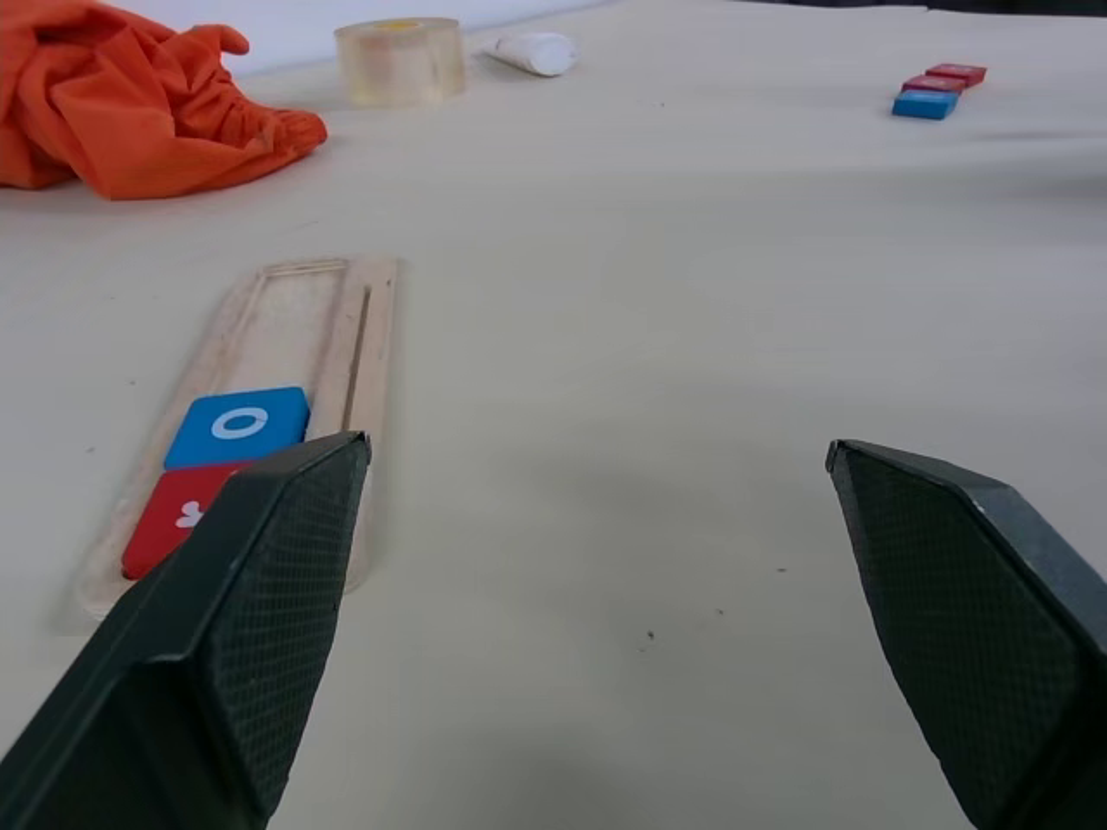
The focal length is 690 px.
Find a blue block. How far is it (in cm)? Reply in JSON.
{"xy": [239, 424], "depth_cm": 19.9}
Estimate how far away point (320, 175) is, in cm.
41.3
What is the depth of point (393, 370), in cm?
22.5
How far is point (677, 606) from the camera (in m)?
0.14
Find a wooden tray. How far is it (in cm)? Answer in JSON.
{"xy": [305, 324], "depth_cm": 25.6}
